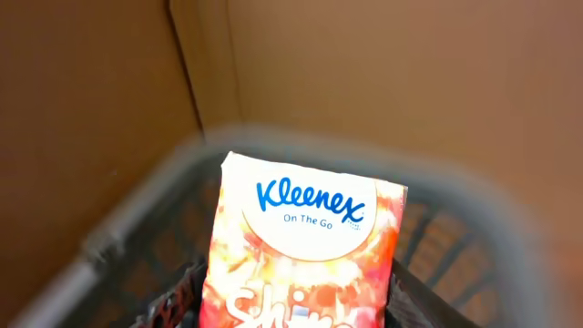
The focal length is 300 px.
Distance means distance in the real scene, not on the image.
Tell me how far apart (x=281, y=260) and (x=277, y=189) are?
1.9cm

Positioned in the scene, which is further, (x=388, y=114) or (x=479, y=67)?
(x=388, y=114)

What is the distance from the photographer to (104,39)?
14.89 inches

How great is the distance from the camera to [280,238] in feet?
0.255

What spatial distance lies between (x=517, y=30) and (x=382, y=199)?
39.3 cm

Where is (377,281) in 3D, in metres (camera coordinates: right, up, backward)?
(0.022, -0.030, -0.075)

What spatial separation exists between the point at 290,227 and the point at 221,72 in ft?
1.721

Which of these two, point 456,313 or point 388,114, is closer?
point 456,313

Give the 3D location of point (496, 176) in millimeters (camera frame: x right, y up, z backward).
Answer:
(332, -19, -478)

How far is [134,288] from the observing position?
26.6 centimetres

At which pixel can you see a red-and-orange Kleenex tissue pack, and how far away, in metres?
(305, 246), 0.077 metres

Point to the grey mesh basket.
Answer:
(138, 223)

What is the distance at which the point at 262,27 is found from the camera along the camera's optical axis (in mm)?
462

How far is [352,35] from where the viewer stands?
0.420 metres

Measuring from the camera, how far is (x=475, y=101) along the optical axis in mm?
413

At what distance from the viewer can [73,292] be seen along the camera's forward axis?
218 mm

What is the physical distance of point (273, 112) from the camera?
56.8cm

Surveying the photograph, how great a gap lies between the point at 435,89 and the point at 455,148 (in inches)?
4.40
